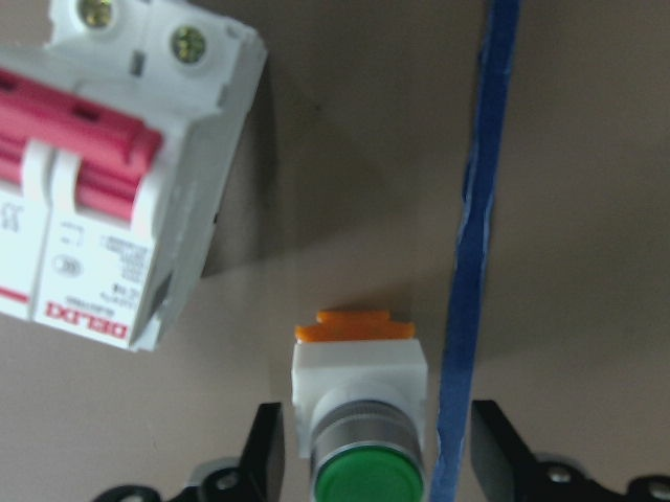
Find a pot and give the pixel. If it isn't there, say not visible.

not visible

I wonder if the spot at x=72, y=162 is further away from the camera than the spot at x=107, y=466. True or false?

False

